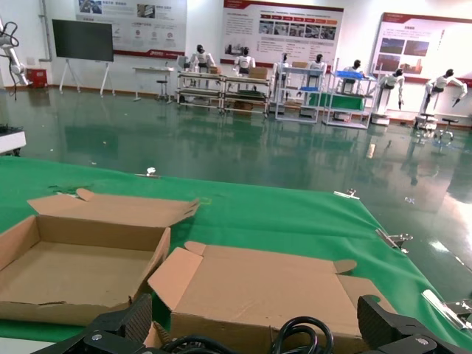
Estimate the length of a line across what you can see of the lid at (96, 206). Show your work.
Physical size ≈ 31.7 cm
Opposite edges: (30, 200), (193, 215)
Size in the image = √((193 - 30)² + (215 - 200)²) = 164 px
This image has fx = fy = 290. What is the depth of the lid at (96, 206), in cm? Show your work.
Distance from the camera = focal length × physical size / size in the image = 290 × 31.7 / 164 = 56.1 cm
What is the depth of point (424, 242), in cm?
230.4
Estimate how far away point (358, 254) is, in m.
0.56
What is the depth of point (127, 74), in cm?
639.5
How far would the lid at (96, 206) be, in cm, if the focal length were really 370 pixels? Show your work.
Distance from the camera = focal length × physical size / size in the image = 370 × 31.7 / 164 = 71.5 cm
